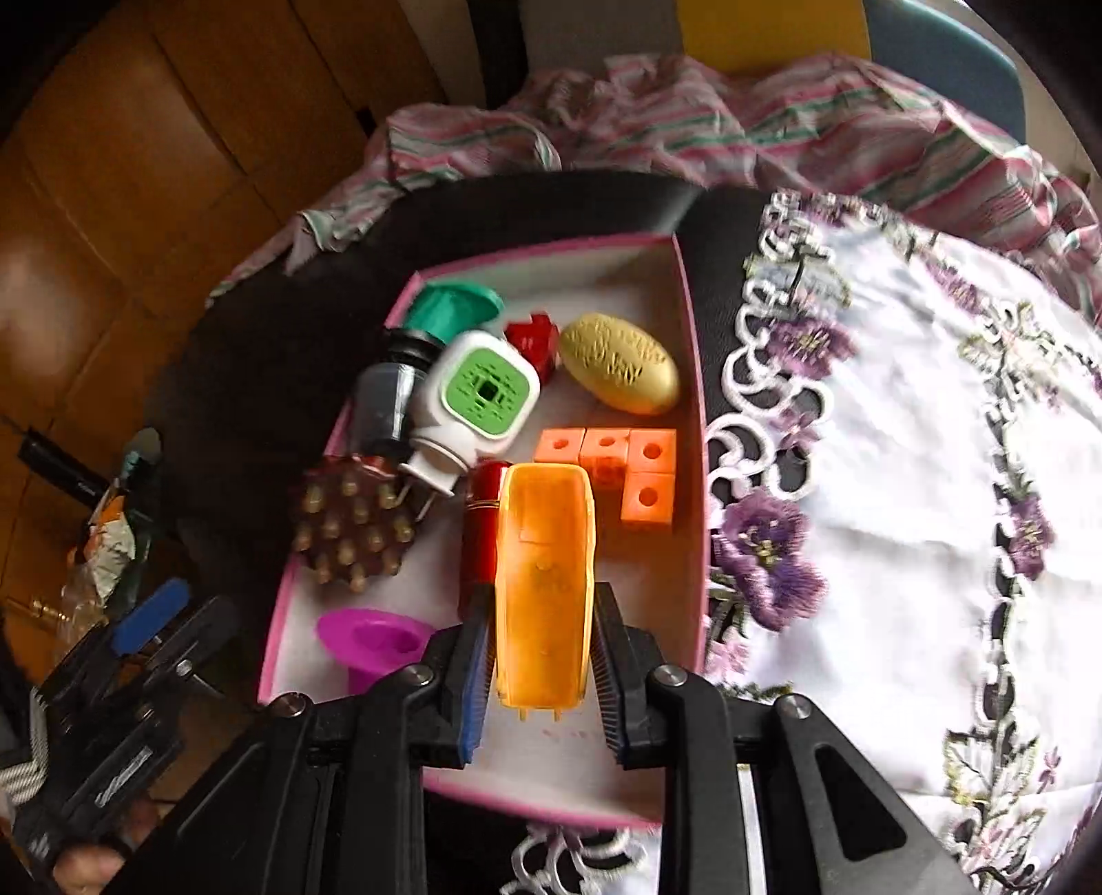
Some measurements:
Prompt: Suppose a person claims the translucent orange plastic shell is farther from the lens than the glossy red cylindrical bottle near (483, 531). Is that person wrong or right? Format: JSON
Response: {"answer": "wrong"}

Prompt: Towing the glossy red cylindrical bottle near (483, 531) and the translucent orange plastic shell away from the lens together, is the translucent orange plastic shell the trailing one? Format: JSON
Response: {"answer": "yes"}

